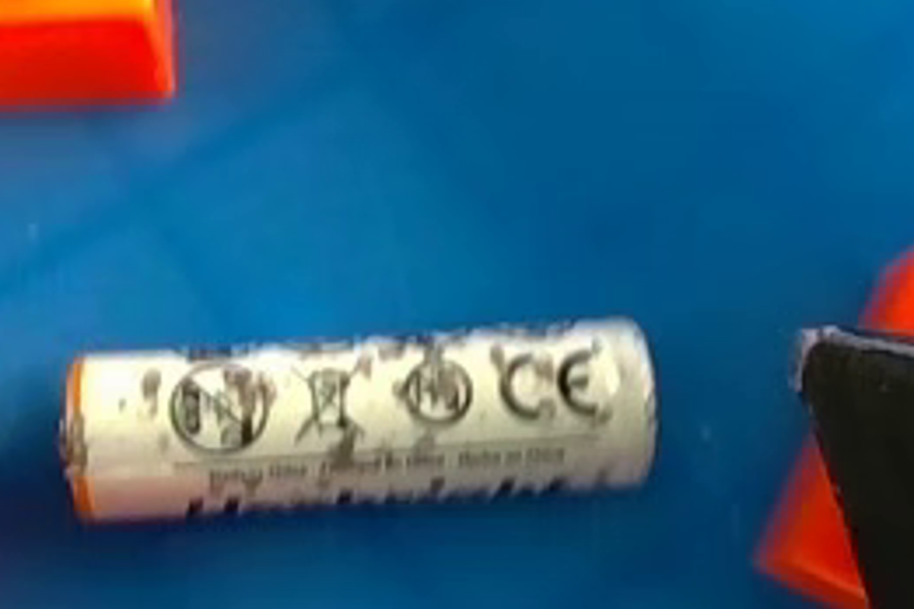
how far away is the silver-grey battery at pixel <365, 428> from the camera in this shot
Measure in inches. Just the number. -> 4.1
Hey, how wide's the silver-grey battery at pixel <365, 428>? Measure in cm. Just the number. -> 1.2
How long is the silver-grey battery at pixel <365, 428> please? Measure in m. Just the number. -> 0.046
